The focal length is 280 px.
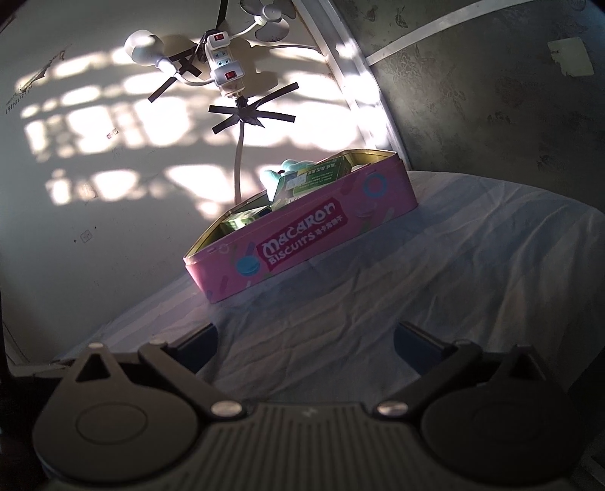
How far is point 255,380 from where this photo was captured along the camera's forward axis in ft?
0.674

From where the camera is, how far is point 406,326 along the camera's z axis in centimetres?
11.6

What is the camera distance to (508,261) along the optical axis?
18.5 centimetres

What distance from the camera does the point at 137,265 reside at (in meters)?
0.602

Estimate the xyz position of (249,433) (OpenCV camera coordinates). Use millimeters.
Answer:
(-12, 35, 49)

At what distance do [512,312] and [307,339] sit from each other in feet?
0.520

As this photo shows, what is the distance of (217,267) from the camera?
0.328m

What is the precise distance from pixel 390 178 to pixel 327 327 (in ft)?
0.615

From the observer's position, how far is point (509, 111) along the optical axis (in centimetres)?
30.9

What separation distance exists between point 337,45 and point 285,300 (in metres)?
0.636

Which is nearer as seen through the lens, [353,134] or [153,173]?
[153,173]

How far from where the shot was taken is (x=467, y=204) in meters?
0.276

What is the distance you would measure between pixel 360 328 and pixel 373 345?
21 millimetres

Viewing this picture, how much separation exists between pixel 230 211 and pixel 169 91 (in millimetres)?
335

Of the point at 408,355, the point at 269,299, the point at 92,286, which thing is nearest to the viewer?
the point at 408,355

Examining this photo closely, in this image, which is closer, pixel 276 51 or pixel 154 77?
pixel 154 77

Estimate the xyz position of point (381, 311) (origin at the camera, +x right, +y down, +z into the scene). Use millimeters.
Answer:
(56, 39, 211)

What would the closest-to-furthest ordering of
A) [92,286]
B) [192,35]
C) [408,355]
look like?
[408,355], [192,35], [92,286]

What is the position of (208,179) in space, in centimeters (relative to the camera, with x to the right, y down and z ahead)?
(-23.4, -18.8, 60.3)

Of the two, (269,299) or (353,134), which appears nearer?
(269,299)

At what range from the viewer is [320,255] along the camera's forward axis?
0.329 metres

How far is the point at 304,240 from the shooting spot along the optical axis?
32.4cm

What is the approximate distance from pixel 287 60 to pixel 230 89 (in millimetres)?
173
